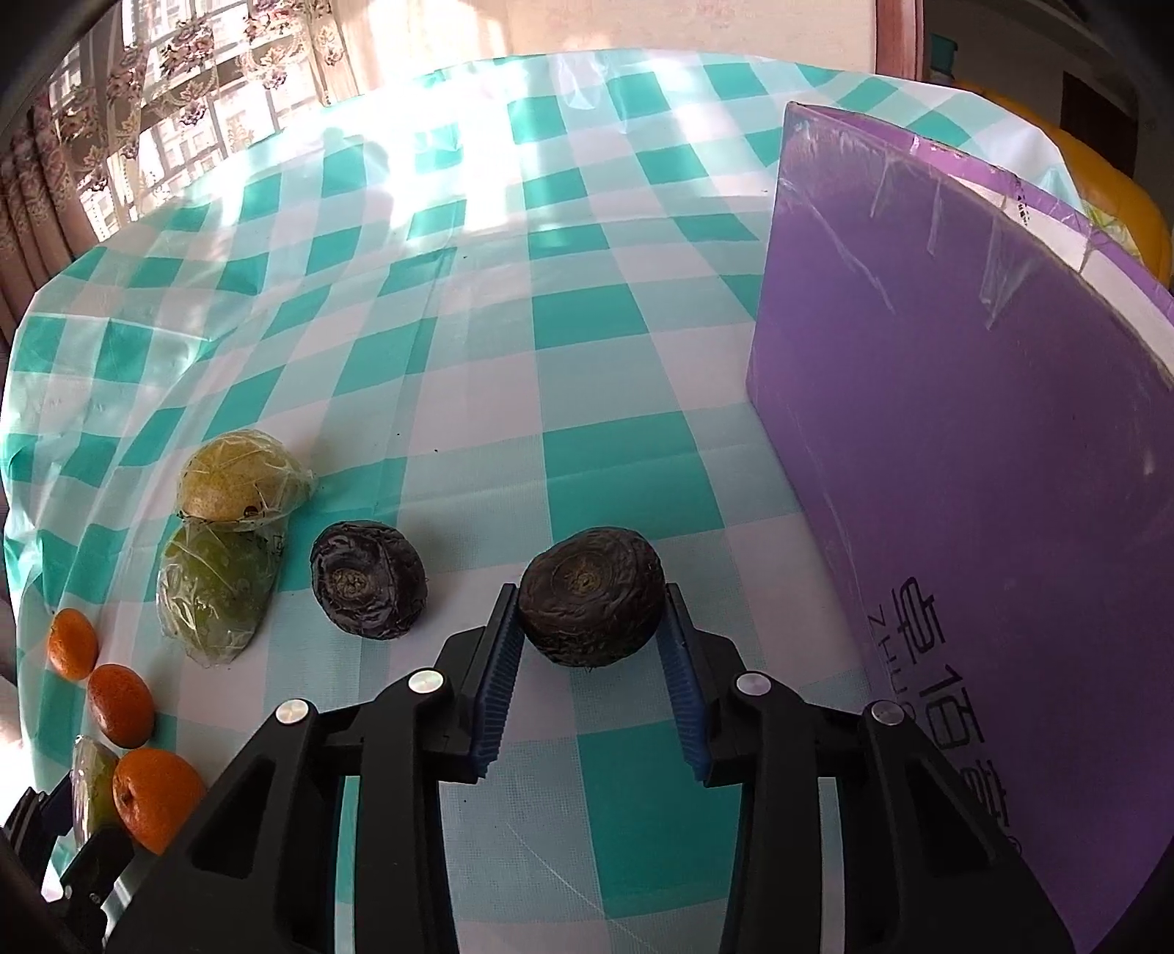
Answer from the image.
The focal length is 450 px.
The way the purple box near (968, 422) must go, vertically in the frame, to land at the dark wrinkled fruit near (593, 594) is down.
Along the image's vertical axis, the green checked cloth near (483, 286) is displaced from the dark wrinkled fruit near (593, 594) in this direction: up.
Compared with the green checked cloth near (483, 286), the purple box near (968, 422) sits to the right in the photo.
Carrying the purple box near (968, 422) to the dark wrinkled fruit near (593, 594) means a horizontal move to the left in the frame.
